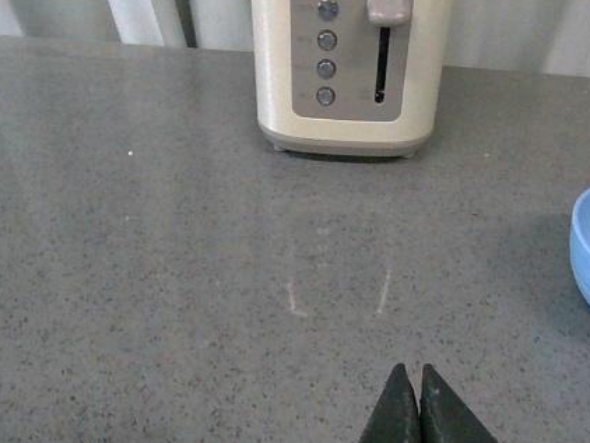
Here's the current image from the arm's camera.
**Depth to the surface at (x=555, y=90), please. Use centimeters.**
65.7 centimetres.

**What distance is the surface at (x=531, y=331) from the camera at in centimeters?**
32.2 centimetres.

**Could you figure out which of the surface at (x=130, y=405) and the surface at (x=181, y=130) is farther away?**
The surface at (x=181, y=130).

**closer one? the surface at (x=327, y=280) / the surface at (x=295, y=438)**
The surface at (x=295, y=438).

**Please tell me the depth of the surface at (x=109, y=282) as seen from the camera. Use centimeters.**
37.5 centimetres.

